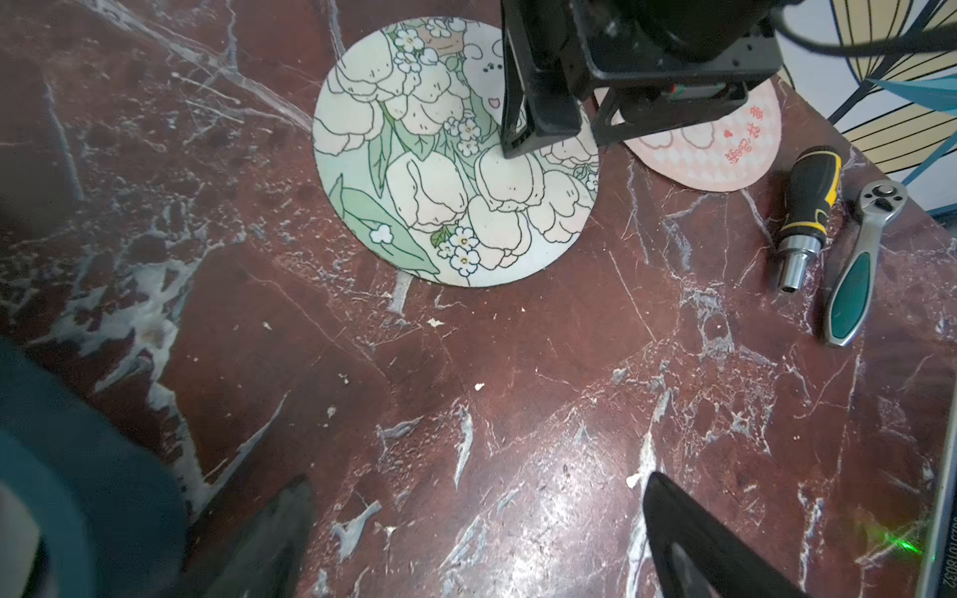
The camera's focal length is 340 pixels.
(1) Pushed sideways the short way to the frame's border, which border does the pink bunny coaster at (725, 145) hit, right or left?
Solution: Right.
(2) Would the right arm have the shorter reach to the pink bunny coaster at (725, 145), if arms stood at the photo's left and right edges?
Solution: Yes.
